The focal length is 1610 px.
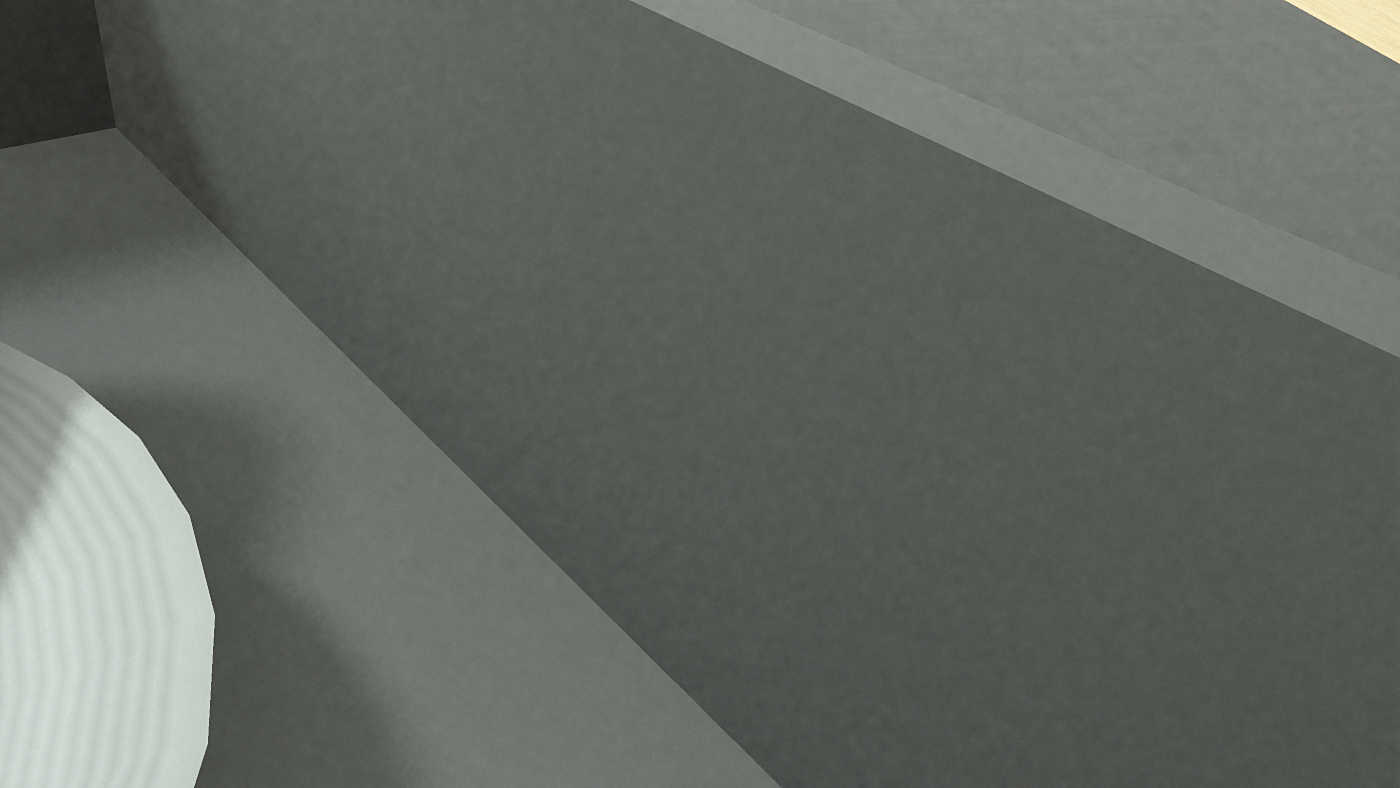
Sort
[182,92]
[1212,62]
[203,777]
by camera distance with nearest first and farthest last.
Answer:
1. [203,777]
2. [182,92]
3. [1212,62]

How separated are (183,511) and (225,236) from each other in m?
0.114

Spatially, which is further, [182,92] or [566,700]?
[182,92]

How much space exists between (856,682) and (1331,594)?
0.054 m

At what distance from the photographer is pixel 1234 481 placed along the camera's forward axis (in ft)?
0.328

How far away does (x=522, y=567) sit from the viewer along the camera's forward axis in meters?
0.191

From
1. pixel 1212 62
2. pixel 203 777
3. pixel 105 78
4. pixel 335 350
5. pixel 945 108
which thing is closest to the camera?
pixel 945 108

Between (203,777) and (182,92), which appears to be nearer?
(203,777)

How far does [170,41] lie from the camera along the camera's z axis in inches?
10.49

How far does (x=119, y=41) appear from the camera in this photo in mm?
294

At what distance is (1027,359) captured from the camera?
0.370 ft

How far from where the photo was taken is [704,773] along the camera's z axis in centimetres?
16.1

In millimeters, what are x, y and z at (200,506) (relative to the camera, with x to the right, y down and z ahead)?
(-62, 14, 201)

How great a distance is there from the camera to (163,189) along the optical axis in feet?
0.942

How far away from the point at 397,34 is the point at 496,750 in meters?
0.083

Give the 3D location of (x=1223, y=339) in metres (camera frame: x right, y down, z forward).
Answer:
(0.032, -0.003, 0.098)

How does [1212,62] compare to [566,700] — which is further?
[1212,62]

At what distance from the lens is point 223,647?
6.98 inches

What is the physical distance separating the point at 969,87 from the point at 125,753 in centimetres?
25.9

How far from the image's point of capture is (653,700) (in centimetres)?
17.1

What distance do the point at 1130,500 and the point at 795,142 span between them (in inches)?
1.58

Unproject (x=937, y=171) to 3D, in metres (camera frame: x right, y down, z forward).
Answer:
(0.017, -0.016, 0.115)

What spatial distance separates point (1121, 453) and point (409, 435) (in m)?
0.128
